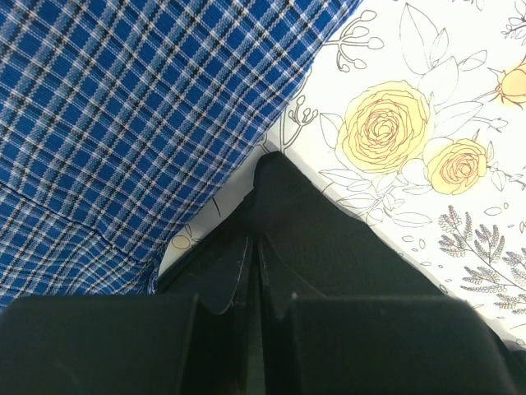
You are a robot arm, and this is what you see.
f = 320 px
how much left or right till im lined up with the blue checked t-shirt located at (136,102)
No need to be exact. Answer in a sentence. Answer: Relative to the jaws, the side-to-side position of the blue checked t-shirt located at (136,102) is 3 centimetres left.
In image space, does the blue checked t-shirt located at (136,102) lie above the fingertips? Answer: Yes.
